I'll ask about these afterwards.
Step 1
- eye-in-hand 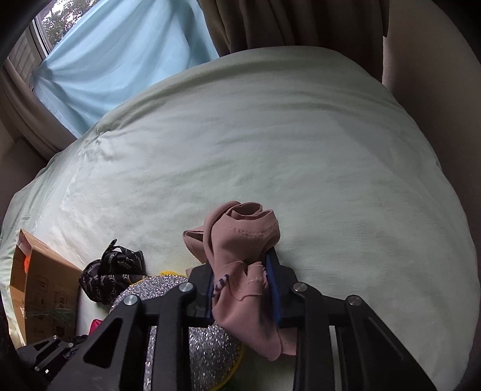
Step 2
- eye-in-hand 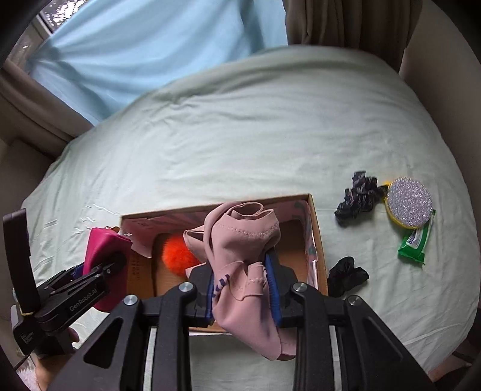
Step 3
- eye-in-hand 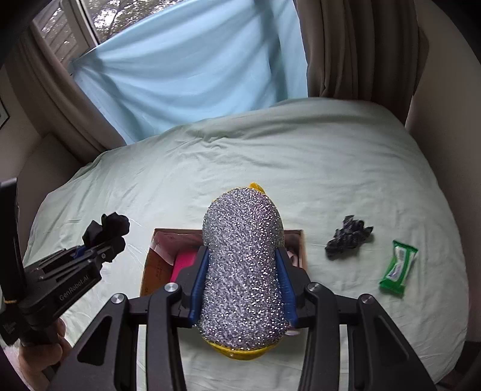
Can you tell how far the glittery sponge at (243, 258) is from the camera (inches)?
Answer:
4.0
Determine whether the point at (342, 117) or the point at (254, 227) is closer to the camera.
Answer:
point at (254, 227)
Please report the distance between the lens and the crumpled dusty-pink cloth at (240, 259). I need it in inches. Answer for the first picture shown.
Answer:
3.9
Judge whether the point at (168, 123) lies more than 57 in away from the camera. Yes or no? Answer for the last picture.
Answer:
no
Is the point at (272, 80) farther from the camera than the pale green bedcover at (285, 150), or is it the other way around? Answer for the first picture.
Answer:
point at (272, 80)
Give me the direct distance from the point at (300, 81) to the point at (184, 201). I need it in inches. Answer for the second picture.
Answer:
16.8
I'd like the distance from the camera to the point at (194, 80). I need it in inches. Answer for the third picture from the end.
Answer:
13.5
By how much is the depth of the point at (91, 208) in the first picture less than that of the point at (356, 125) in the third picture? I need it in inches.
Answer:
9.4
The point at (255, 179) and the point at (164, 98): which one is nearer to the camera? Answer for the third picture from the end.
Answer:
point at (255, 179)
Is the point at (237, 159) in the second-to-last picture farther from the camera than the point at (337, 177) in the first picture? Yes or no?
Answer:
yes
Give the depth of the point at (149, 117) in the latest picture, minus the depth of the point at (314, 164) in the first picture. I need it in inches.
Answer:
28.4
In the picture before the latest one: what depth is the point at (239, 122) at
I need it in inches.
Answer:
15.4
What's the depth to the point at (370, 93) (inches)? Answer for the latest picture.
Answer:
22.2
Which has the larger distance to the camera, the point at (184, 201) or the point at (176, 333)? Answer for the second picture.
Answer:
point at (184, 201)
